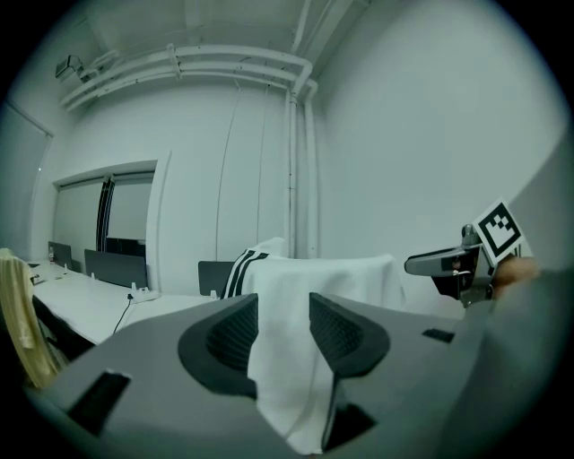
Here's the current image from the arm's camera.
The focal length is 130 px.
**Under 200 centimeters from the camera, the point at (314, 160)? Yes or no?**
Yes

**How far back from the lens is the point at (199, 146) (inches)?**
About 35.7 inches

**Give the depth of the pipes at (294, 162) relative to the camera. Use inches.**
About 42.8 inches

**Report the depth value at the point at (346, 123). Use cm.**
About 101.4 centimeters

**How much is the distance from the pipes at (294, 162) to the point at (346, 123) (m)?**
About 0.648 meters

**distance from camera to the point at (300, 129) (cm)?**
About 120.1 centimeters

